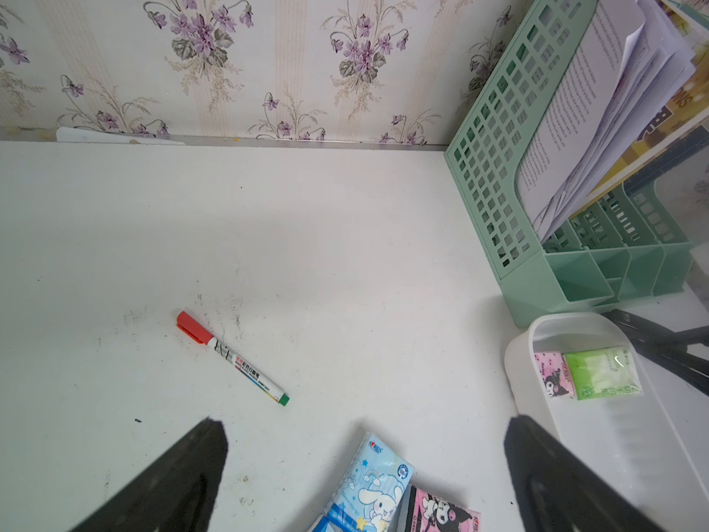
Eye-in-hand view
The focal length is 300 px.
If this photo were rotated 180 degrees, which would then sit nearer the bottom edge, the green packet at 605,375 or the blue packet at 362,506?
The green packet.

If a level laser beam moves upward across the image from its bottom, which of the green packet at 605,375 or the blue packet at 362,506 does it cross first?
The blue packet.

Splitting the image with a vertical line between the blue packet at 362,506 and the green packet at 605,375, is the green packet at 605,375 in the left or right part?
Right.

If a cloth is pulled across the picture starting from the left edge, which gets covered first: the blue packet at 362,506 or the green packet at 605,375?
The blue packet.

